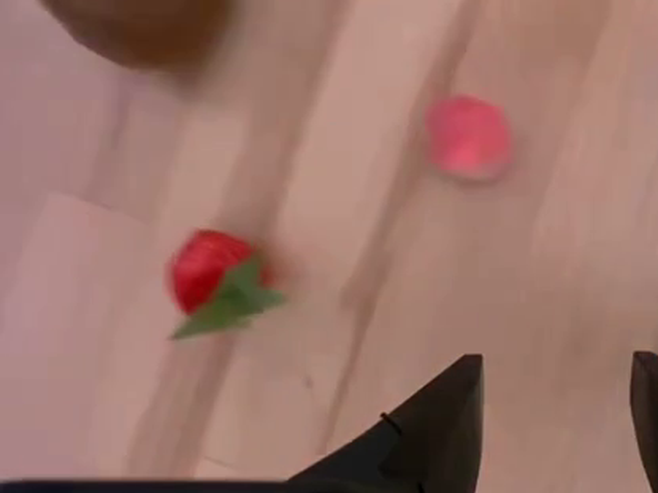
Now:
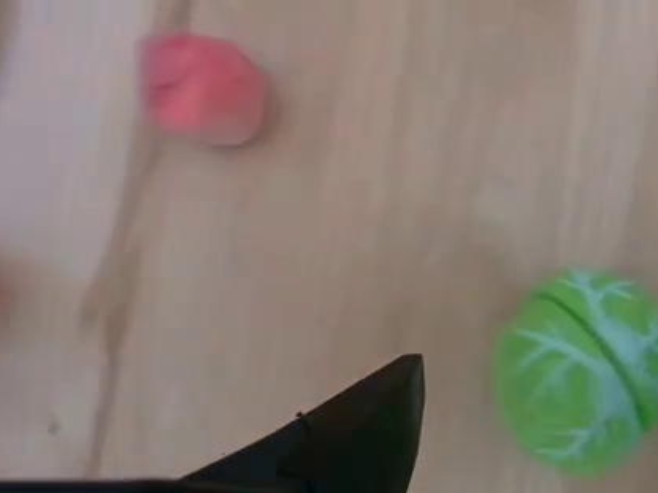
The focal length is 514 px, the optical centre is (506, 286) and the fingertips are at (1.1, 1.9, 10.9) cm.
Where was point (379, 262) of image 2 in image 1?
[576, 287]
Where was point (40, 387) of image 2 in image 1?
[303, 350]
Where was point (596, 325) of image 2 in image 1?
out of view
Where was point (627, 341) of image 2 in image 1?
out of view
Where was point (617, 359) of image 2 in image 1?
out of view
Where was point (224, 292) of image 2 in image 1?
[452, 296]
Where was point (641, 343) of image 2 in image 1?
out of view
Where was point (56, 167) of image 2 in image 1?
[339, 183]
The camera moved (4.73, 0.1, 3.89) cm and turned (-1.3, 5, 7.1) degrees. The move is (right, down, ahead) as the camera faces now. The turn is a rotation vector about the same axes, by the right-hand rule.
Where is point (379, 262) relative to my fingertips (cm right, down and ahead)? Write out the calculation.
In image 1: (576, 287)
Lens distortion: small
With the camera's turn undone = (576, 287) rotated by (1.3, -5, -7.1) degrees = (530, 270)
Shift in x = 530 − 379 = 151 px
Pixels from centre = 530 − 506 = 24 px
Depth = (focal length × move right − pixels from centre × move ahead) / shift = (514 × 4.73 − 24 × 3.89) / 151 = (2431.22 − 93.36) / 151 = 2337.86 / 151 = 15.5 cm
Right of the camera = (x − centre x) × depth / focal length = (379 − 506) × 15.5 / 514 = -3.8 cm
Down from the camera = (y − centre y) × depth / focal length = (262 − 286) × 15.5 / 514 = -0.7 cm
From the fingertips = (right, down, depth) − fingertips = (-3.8, -0.7, 15.5) − (1.1, 1.9, 10.9) = (-4.9, -2.6, 4.6) cm
Would closing now pinch that exact spot? no
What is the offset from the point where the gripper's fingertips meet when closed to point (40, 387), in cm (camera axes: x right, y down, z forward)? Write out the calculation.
In image 1: (303, 350)
Lens distortion: small
With the camera's turn undone = (303, 350) rotated by (1.3, -5, -7.1) degrees = (259, 369)
Shift in x = 259 − 40 = 219 px
Pixels from centre = 259 − 506 = -247 px
Depth = (focal length × move right − pixels from centre × move ahead) / shift = (514 × 4.73 − (-247) × 3.89) / 219 = (2431.22 − (-960.83)) / 219 = 3392.05 / 219 = 15.5 cm
Right of the camera ≈ -14.2 cm
Down from the camera ≈ 3.1 cm
From the fingertips = (right, down, depth) − fingertips = (-14.2, 3.1, 15.5) − (1.1, 1.9, 10.9) = (-15.3, 1.2, 4.6) cm
Would closing now pinch that exact spot? no
